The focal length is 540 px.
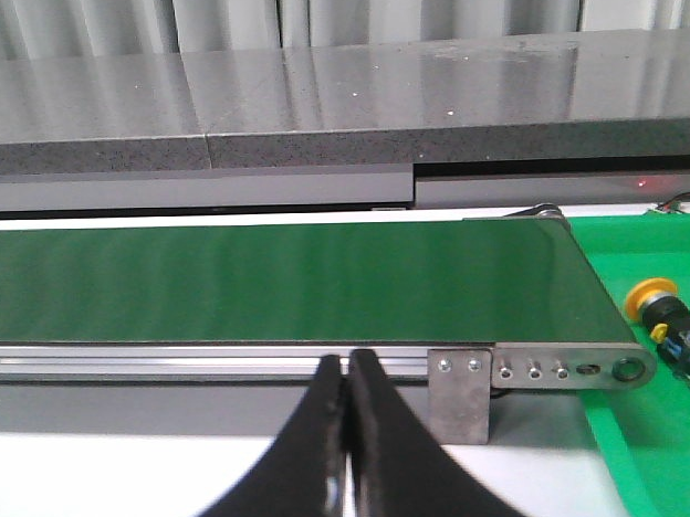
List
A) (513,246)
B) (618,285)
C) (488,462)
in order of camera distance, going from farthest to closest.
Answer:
(618,285) > (513,246) > (488,462)

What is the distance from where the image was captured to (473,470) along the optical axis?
1.014 ft

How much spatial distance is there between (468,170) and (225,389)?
0.37 metres

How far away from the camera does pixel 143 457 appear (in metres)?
0.33

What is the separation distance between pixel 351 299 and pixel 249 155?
304 mm

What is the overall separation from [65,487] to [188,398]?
0.279 feet

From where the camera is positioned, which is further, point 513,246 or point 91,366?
point 513,246

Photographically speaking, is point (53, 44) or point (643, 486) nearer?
point (643, 486)

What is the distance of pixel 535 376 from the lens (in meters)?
0.29

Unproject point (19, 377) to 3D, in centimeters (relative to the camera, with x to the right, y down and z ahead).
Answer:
(-19.5, 7.1, 33.1)

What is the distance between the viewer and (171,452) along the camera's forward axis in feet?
1.09

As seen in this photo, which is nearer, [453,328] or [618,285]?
[453,328]

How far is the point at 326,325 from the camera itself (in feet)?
1.03

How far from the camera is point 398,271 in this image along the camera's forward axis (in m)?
0.36

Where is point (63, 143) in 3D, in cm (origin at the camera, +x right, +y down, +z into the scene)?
(-30.6, -12.6, 59.3)

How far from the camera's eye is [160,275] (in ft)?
1.23

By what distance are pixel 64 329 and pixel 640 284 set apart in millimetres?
381

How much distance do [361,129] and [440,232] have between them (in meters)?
0.20

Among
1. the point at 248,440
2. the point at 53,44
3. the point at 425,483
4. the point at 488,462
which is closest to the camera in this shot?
the point at 425,483

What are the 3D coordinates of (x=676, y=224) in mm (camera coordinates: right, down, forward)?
(289, -30, 480)

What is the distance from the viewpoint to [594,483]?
0.971 ft

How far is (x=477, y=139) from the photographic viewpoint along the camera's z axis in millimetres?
555

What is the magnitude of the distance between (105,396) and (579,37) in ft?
3.29
